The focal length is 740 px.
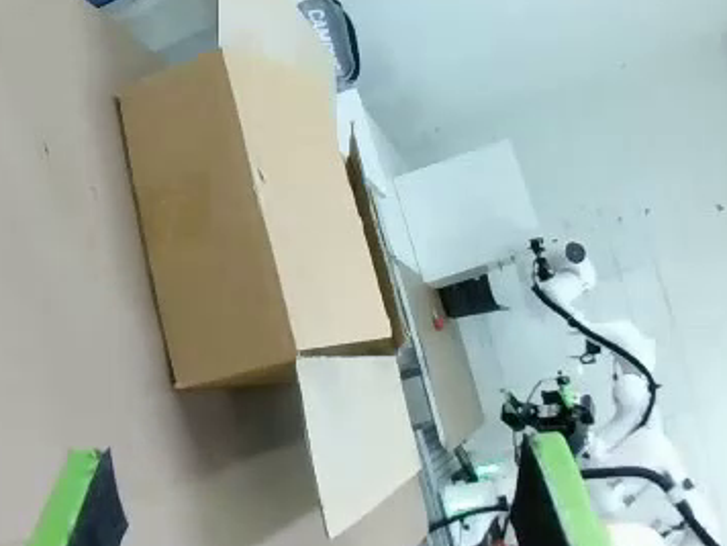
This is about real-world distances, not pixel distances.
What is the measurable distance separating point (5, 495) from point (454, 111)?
320.8 cm

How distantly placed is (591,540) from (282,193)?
0.467m

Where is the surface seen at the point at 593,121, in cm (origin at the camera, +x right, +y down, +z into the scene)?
(115.3, -72.9, 351.9)

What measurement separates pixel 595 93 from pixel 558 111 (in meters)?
0.214

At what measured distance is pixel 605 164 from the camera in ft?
11.450

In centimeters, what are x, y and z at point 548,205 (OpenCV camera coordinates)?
(91.0, -31.9, 355.3)

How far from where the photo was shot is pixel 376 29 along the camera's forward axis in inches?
96.55

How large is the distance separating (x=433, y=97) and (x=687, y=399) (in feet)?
6.070

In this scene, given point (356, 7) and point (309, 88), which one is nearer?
point (309, 88)

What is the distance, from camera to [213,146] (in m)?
0.541

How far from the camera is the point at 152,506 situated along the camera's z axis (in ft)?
1.502

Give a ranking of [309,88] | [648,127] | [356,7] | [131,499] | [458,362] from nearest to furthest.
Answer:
[131,499], [309,88], [356,7], [458,362], [648,127]

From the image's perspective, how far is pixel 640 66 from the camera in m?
3.473

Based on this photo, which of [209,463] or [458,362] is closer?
[209,463]

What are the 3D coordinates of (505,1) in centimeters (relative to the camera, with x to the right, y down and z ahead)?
(52.5, -95.3, 249.4)

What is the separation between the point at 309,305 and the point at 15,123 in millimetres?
241

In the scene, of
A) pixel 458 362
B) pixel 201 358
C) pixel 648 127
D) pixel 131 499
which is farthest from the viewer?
pixel 648 127

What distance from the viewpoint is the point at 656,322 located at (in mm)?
3375

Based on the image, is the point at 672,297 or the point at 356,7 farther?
the point at 672,297

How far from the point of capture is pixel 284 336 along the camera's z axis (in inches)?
20.11

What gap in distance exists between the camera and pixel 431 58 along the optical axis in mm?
2769

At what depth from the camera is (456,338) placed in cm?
305.7

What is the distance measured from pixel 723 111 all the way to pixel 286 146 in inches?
134.99
